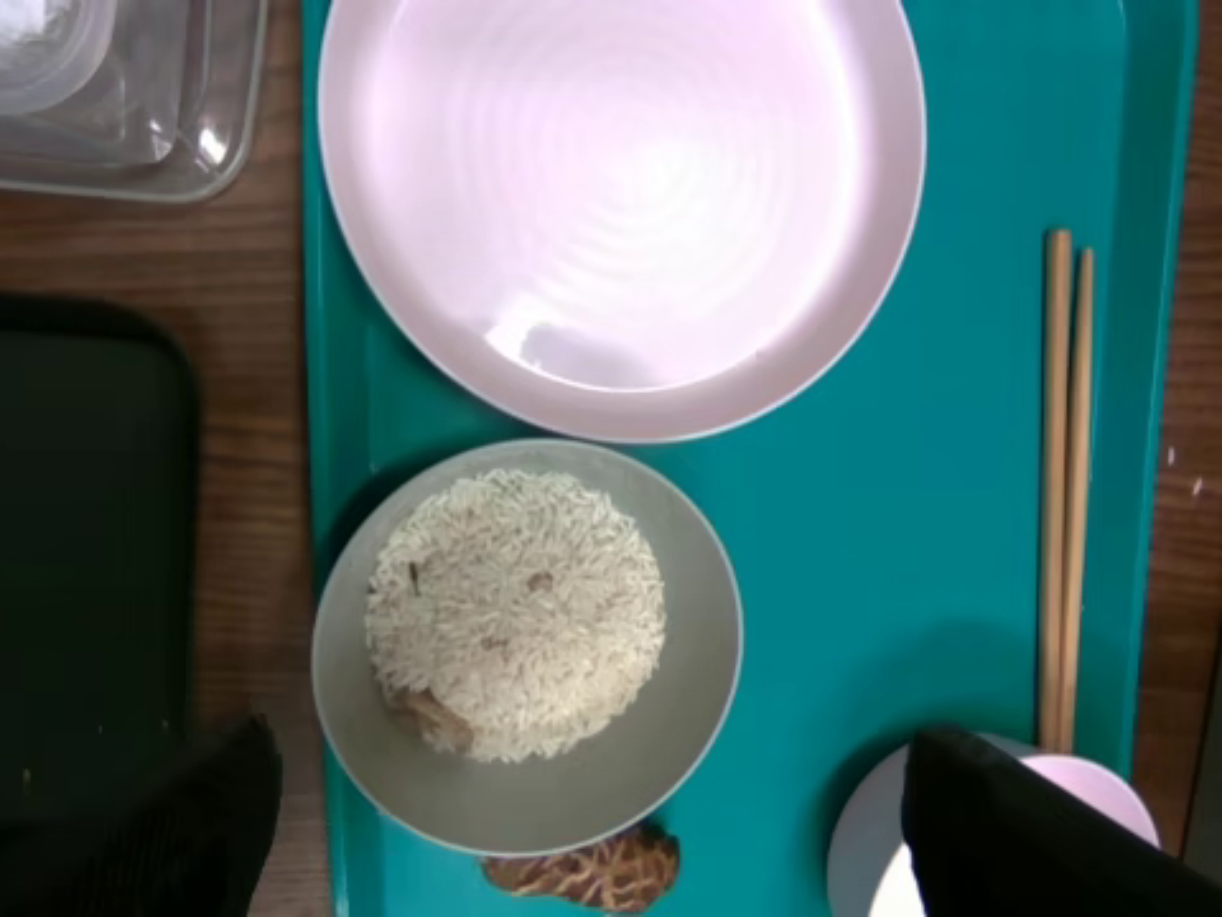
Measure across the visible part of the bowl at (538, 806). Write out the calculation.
Actual size ≈ 12.1 cm
Edge pixels: (314, 648), (739, 648)
Size in the image = 739 − 314 = 425 px
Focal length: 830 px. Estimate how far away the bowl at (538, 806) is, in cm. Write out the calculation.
Depth = focal length × actual size ÷ size in the image = 830 × 12.1 ÷ 425 = 23.6 cm
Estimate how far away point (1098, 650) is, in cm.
32.7
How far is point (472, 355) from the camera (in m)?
0.252
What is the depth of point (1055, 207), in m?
0.305
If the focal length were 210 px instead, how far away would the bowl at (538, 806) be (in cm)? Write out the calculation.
Depth = focal length × actual size ÷ size in the image = 210 × 12.1 ÷ 425 = 6.0 cm
